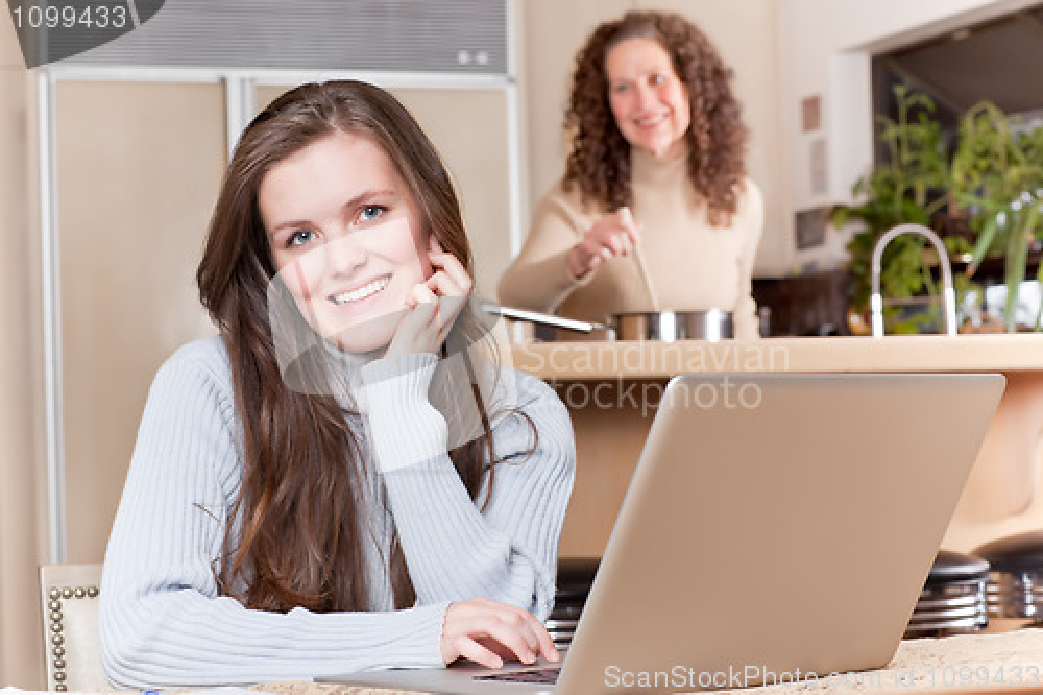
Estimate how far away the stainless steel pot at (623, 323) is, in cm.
220.5
